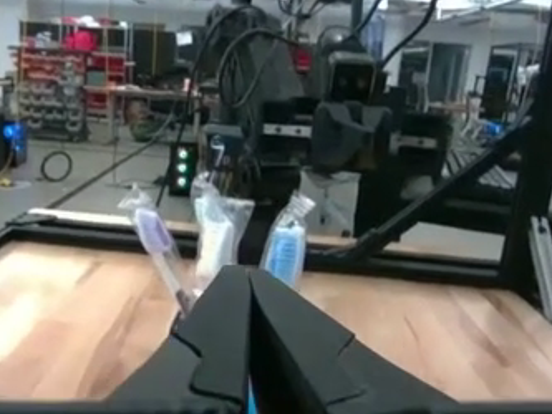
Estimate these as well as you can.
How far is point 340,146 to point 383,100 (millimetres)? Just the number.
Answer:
97
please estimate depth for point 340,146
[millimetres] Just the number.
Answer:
524
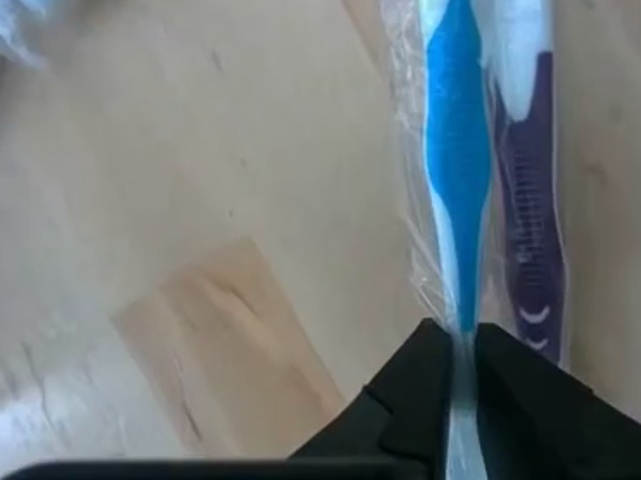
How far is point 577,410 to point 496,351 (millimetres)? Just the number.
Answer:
22
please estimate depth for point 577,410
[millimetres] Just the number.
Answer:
65
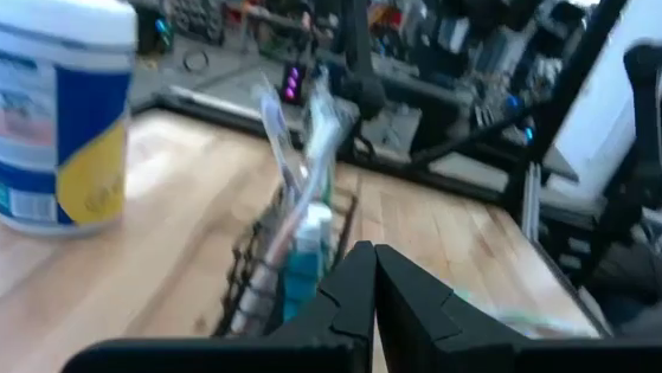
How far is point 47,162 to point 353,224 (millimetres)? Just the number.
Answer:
355
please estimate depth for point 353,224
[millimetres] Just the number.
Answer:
543
